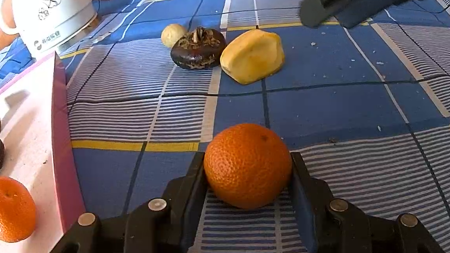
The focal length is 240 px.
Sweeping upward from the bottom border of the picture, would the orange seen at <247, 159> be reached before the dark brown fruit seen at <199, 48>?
Yes
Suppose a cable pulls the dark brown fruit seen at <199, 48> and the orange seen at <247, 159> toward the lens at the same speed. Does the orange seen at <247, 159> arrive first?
Yes
